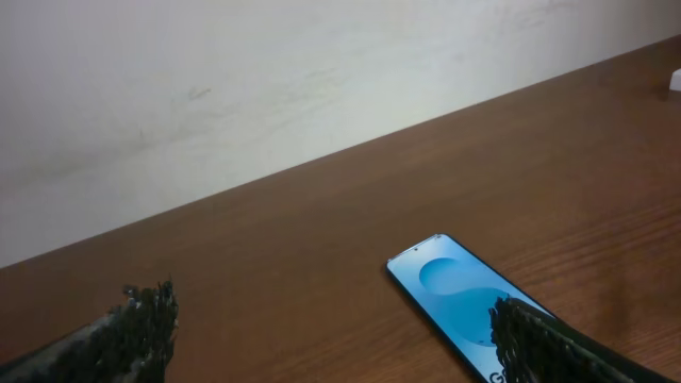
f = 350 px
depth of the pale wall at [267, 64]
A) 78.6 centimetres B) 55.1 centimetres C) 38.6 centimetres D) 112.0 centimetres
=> B)
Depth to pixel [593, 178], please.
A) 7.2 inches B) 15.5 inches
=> B)
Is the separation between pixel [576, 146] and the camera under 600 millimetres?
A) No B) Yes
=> B)
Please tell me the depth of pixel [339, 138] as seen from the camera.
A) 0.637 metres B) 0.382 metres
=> A)
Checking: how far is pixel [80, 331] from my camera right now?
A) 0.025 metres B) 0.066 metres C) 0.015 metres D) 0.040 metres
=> B)
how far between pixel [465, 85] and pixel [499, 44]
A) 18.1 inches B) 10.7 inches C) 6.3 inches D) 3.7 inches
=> D)
